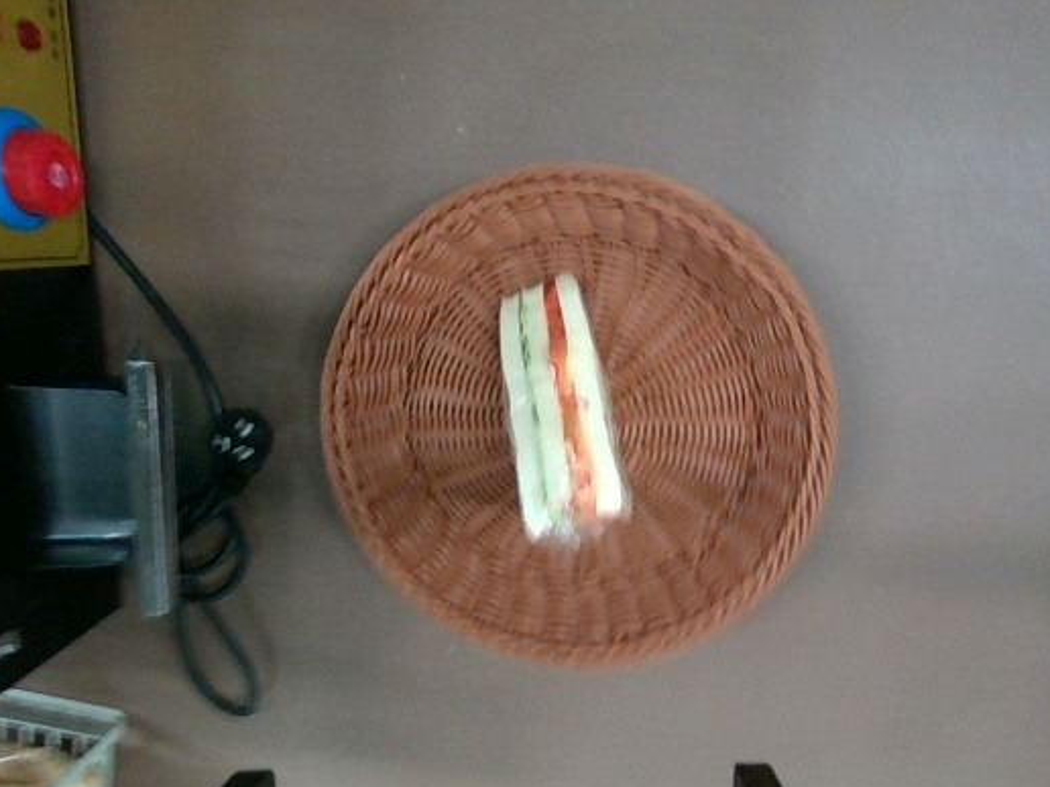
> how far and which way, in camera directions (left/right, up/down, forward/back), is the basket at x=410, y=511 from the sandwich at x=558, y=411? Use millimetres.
left: 97, then down: 54, then forward: 77
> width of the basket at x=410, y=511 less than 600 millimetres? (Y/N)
Y
